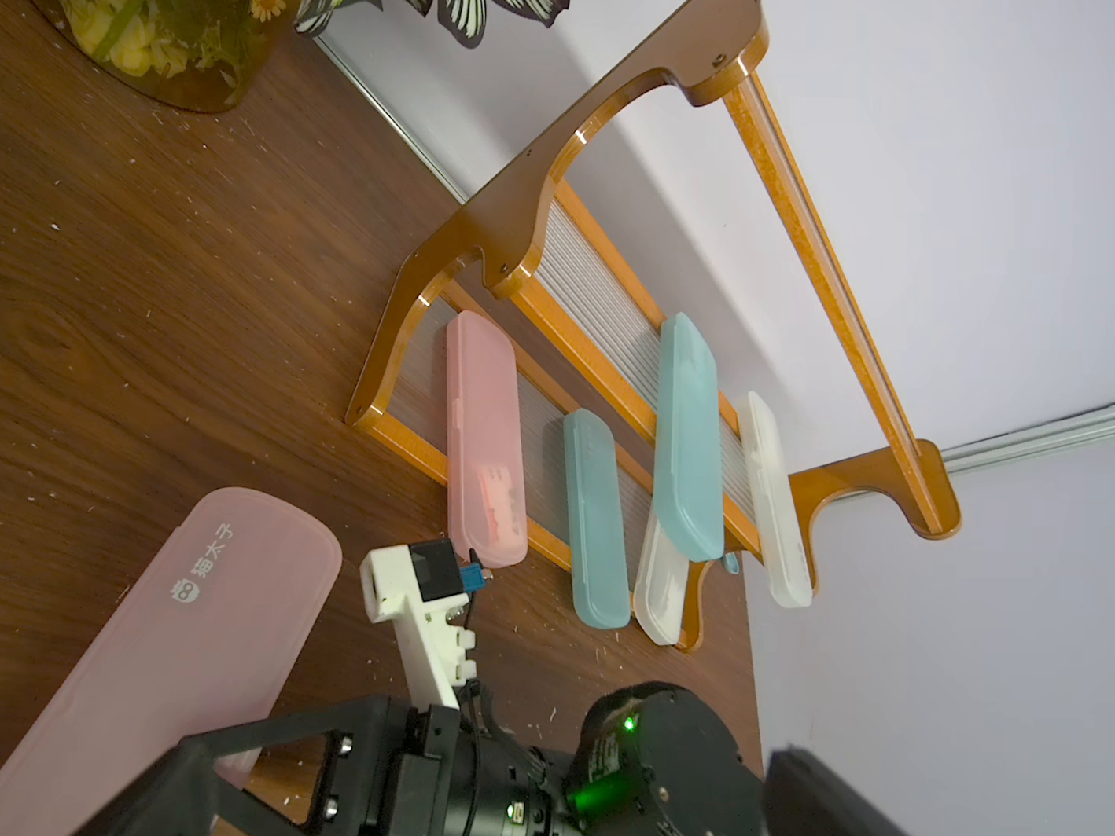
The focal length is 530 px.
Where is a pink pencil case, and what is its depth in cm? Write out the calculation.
Position in the image: (485, 466)
Edge pixels: (481, 316), (489, 566)
Apparent size = sqrt((489 - 481)^2 + (566 - 316)^2) = 250 px
Real size: about 21.8 cm
Distance from the camera = focal length * real size / apparent size = 530 * 21.8 / 250 = 46.2 cm
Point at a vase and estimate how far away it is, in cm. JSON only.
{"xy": [176, 17], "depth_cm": 32.0}
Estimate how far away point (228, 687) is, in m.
0.251
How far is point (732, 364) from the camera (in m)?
0.762
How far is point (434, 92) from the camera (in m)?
0.548
